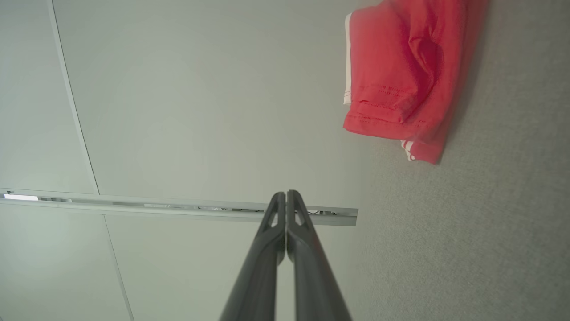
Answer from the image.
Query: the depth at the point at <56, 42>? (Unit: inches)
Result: 25.9
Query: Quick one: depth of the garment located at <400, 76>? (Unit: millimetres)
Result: 214
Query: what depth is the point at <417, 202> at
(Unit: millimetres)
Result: 231
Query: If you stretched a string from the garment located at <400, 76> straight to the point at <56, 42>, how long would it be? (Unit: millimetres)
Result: 1013
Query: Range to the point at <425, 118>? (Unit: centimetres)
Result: 20.5
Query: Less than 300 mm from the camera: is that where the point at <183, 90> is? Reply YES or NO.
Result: NO
